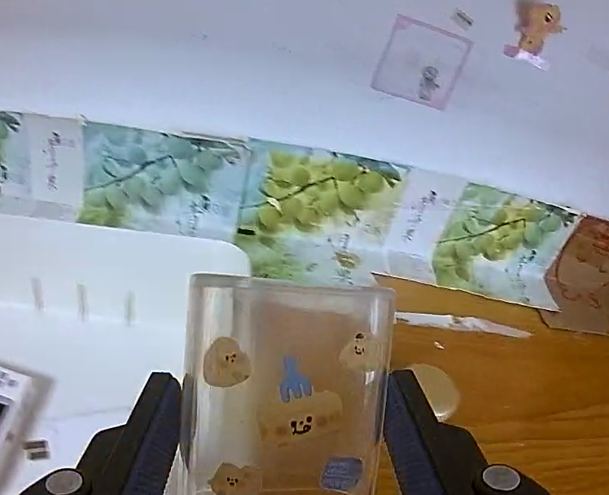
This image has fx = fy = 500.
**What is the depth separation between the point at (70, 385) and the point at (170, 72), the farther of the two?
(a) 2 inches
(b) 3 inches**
b

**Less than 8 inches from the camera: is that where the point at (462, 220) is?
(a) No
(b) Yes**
a

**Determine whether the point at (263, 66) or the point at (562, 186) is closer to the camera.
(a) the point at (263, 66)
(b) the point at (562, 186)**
a

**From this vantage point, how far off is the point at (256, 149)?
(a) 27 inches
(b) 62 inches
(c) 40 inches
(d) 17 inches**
d

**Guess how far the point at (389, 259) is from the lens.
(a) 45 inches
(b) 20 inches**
b

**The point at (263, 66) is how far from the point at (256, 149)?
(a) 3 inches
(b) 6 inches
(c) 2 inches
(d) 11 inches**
a

